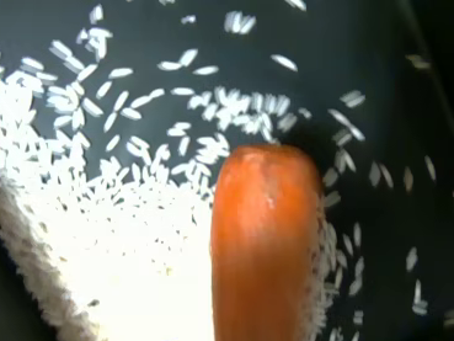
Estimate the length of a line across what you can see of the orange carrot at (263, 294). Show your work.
Real size ~ 2.3 cm
Edge pixels: (213, 292), (304, 297)
Size in pixels = sqrt((304 - 213)**2 + (297 - 292)**2) = 91 px
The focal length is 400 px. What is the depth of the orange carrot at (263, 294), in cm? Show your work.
Depth = focal length * real size / size in pixels = 400 * 2.3 / 91 = 10.1 cm
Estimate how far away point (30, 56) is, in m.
0.134
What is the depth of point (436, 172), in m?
0.156
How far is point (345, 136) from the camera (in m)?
0.150
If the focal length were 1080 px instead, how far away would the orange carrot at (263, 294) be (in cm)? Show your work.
Depth = focal length * real size / size in pixels = 1080 * 2.3 / 91 = 27.3 cm
